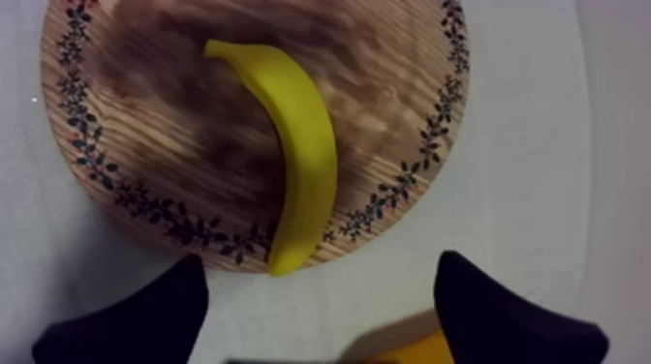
| the toy banana camera range (mm) | 207 |
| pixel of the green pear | Not in the image |
